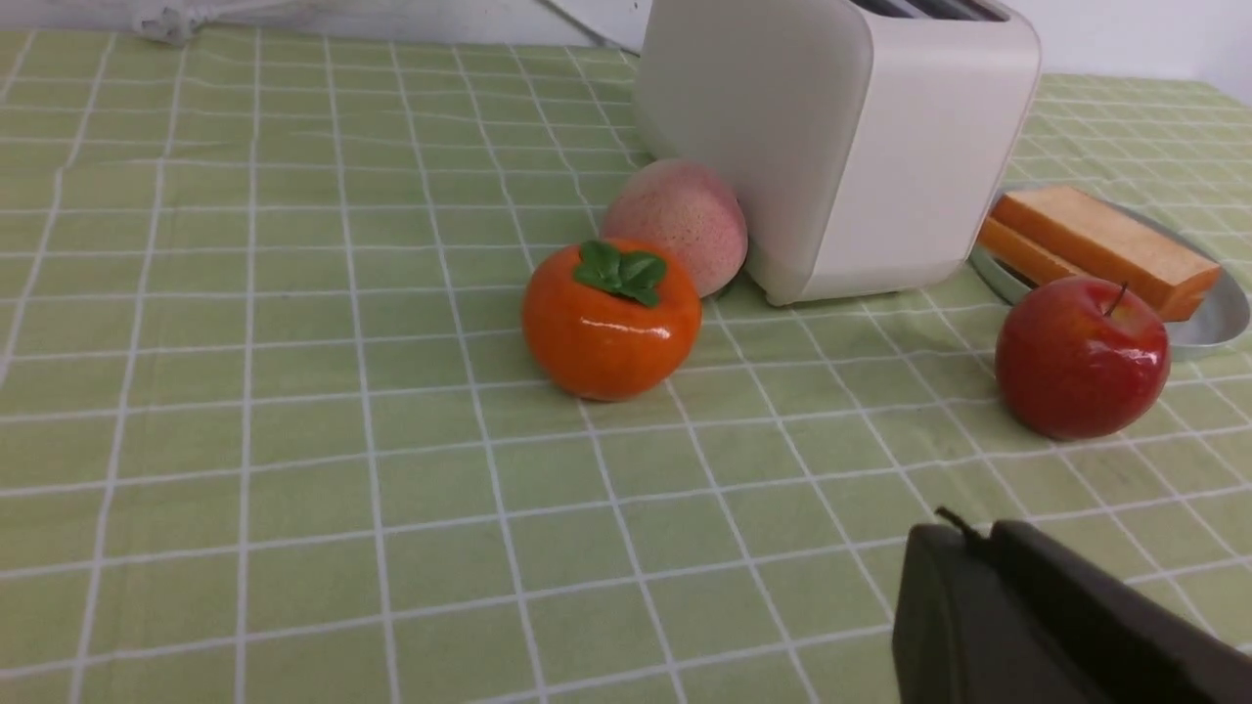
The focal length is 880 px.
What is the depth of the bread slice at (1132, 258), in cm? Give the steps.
Real size ≈ 12.1 cm
Endpoints: (1019, 191), (1202, 299)
Size in pixels = sqrt((1202 - 1019)^2 + (299 - 191)^2) = 212 px
Distance from the camera = focal length * real size / size in pixels = 880 * 12.1 / 212 = 50.2 cm
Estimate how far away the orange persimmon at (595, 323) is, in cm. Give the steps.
Real size ≈ 7.8 cm
Endpoints: (532, 355), (690, 276)
Size in pixels = sqrt((690 - 532)^2 + (355 - 276)^2) = 177 px
Distance from the camera = focal length * real size / size in pixels = 880 * 7.8 / 177 = 38.8 cm
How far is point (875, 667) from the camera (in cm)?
31.2
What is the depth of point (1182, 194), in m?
0.713
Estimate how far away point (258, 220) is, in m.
0.463
